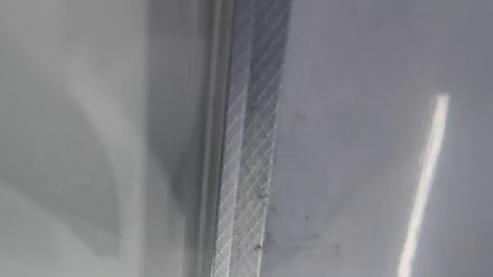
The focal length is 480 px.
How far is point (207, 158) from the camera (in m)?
0.128
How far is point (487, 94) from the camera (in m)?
0.140
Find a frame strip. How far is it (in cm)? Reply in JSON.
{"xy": [246, 178], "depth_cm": 12.9}
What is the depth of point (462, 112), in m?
0.140
